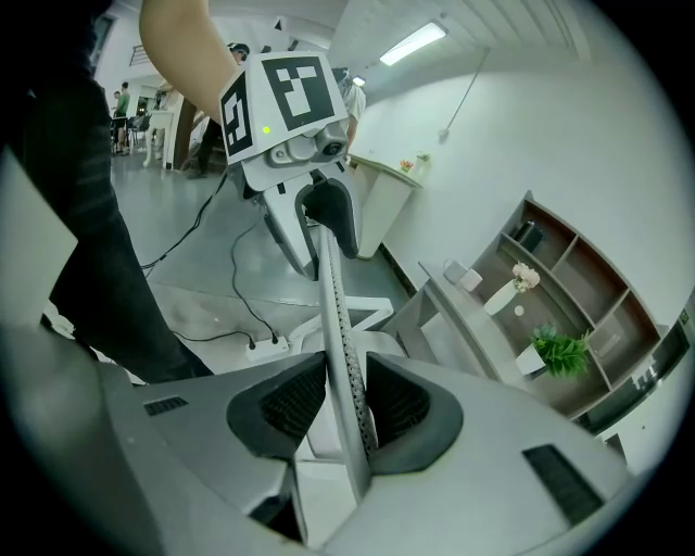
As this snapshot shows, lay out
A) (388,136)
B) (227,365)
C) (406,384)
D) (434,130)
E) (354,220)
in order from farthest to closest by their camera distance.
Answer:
(388,136) → (434,130) → (227,365) → (354,220) → (406,384)

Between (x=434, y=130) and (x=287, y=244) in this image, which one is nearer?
(x=287, y=244)

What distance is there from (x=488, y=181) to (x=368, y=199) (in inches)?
36.20

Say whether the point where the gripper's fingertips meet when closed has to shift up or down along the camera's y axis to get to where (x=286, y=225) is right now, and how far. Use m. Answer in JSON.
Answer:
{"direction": "up", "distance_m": 0.098}

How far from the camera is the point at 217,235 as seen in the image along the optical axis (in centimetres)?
91.4

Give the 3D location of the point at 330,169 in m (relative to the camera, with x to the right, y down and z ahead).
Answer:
(-0.019, -0.111, 0.156)

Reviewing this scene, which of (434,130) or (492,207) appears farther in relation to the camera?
(434,130)

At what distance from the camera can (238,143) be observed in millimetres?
93

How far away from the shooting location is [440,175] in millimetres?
1194

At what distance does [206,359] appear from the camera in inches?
24.25

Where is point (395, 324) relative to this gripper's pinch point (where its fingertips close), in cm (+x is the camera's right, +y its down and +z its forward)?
(29.2, 24.7, 83.9)

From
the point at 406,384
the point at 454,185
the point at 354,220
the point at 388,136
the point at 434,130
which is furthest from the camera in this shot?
the point at 388,136

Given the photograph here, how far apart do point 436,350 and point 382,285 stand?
0.62 meters

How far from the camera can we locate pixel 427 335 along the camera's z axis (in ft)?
3.38

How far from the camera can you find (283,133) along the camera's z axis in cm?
9.2

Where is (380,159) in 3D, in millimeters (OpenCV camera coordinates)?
(411, -1480, 1826)

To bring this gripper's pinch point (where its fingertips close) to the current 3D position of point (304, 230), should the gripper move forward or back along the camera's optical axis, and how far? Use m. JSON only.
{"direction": "forward", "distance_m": 0.044}

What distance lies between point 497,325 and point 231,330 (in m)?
1.40

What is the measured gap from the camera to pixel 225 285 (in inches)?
27.52

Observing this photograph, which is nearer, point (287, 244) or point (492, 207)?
point (287, 244)

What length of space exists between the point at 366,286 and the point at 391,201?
70.6cm

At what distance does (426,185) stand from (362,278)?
105.9 centimetres

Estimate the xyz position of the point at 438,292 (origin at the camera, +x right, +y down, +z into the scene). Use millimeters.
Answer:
(384, 78, 649)

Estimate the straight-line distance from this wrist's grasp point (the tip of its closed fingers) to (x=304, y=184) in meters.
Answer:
0.15

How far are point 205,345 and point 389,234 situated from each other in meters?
1.78

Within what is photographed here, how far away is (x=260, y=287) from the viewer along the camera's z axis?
785mm

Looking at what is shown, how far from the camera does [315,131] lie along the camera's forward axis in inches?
4.44
